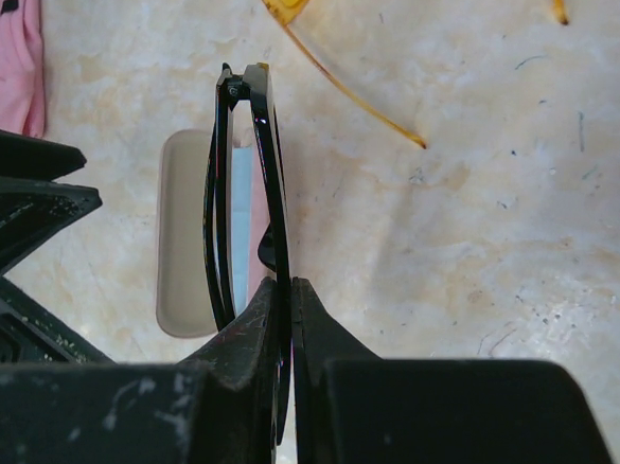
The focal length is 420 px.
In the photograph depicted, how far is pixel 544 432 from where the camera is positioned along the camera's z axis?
31 mm

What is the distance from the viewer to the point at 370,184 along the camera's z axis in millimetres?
301

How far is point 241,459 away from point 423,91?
0.280 metres

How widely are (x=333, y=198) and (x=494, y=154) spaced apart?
113 millimetres

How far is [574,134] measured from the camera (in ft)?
0.842

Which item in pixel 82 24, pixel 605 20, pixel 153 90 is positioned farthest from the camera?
pixel 82 24

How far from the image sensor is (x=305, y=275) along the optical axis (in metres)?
0.320

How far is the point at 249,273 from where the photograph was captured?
0.320 metres

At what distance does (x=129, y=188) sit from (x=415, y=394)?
1.279ft

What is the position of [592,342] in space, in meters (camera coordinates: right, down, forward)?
(0.173, 0.068, 0.256)

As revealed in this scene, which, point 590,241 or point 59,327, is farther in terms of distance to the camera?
point 59,327

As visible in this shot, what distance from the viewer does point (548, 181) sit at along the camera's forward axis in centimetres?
26.2

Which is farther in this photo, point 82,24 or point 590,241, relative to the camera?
point 82,24

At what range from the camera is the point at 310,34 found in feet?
1.031

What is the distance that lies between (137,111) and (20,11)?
174mm

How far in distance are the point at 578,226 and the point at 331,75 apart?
195 millimetres

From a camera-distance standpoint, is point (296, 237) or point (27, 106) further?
point (27, 106)

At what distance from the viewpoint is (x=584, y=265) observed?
0.842ft

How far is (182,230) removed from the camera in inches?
12.90

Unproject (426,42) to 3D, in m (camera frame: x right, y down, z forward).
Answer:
(0.080, -0.130, 0.285)

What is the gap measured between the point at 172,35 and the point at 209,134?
9.7cm

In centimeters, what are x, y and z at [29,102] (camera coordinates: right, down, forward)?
(-27.5, -12.7, 39.5)

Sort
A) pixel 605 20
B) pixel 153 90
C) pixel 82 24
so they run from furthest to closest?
1. pixel 82 24
2. pixel 153 90
3. pixel 605 20
